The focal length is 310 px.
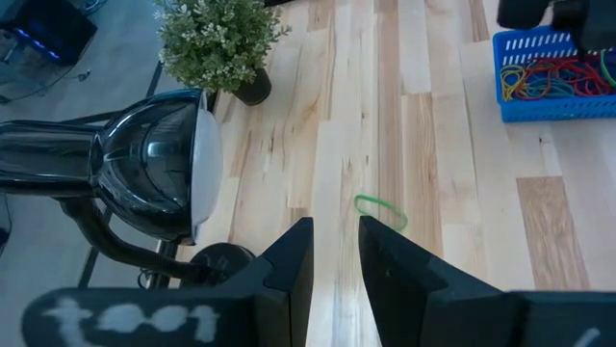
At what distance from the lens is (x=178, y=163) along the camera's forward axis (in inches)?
8.52

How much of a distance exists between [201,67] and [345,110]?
0.740 feet

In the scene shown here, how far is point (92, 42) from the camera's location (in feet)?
9.966

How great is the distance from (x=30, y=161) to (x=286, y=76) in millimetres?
436

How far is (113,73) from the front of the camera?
8.680ft

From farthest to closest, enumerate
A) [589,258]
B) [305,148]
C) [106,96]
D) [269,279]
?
[106,96] → [305,148] → [589,258] → [269,279]

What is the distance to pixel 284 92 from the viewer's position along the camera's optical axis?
56.9 cm

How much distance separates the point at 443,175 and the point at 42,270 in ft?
7.616

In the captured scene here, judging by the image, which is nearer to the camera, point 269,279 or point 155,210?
point 269,279

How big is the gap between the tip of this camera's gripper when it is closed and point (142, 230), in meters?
0.189

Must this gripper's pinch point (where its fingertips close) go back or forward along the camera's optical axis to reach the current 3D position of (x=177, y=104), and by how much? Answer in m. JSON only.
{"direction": "forward", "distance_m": 0.113}

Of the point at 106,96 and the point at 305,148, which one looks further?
the point at 106,96

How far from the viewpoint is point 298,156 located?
0.499 metres

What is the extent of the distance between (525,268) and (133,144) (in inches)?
15.61

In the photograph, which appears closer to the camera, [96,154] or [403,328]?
[403,328]

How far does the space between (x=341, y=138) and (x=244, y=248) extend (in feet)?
0.722

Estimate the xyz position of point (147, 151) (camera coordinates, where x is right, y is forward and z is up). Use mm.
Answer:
(-118, 225, 18)

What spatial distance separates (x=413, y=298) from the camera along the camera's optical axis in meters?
0.064

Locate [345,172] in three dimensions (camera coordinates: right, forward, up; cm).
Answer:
(5.1, 45.9, 0.7)

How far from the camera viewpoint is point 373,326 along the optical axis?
1.189ft

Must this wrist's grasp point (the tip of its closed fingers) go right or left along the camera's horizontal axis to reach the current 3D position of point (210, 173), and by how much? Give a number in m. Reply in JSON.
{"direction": "left", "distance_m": 0.086}

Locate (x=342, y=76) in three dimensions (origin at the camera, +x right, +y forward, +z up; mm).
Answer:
(55, 537, 172)

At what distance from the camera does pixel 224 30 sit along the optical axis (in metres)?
0.403

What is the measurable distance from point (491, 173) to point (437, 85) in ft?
0.517

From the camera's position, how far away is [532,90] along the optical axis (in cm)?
39.7

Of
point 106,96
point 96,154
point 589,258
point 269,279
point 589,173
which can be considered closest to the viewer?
point 269,279

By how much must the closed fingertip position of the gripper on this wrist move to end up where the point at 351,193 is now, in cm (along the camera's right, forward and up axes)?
(4.9, 33.2, -0.4)
